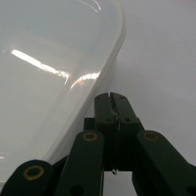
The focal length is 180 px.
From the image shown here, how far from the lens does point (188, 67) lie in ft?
0.535

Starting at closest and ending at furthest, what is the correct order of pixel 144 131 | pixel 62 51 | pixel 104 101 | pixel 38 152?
pixel 144 131 < pixel 104 101 < pixel 38 152 < pixel 62 51

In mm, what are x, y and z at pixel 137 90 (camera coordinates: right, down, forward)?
(36, -7, 161)

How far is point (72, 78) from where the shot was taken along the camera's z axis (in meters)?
0.163

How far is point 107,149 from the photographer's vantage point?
0.260ft

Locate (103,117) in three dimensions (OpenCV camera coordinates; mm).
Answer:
(2, 9, 84)

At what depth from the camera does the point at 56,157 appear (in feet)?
0.462

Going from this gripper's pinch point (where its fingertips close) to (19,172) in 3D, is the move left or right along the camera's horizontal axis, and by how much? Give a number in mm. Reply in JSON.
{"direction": "left", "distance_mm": 32}

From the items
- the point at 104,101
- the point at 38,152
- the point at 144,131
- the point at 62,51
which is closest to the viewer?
the point at 144,131

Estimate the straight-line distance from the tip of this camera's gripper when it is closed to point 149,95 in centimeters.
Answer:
6.2

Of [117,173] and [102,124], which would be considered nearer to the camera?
[102,124]

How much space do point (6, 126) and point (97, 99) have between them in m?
0.097

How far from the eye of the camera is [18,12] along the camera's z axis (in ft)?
0.608

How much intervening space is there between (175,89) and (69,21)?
122 millimetres

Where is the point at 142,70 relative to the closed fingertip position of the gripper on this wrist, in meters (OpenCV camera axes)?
(0.034, -0.032, 0.052)

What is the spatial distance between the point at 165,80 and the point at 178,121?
3.8 centimetres

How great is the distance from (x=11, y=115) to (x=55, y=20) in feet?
0.339

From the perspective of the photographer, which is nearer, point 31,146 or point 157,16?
point 31,146

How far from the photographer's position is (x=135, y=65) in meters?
0.166

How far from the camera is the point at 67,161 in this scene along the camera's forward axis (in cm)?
5.9

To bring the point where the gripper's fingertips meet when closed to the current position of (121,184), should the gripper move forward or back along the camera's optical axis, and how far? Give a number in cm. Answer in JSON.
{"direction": "forward", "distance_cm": 3.7}

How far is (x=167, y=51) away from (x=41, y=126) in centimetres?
13.3

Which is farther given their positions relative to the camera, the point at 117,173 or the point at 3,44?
the point at 3,44

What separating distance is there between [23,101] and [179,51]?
0.503 ft

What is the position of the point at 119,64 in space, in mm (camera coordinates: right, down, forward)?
(20, -31, 167)

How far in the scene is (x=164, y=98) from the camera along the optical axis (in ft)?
0.521

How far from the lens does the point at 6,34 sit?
0.180 meters
